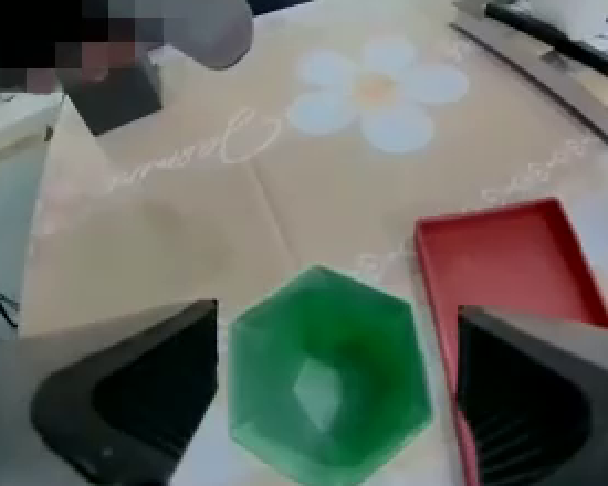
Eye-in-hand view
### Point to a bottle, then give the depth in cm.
No bottle in view, so I can't say.

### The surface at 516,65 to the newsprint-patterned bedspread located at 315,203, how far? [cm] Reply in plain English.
I don't see a newsprint-patterned bedspread.

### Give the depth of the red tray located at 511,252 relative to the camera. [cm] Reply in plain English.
Its depth is about 19.5 centimeters.

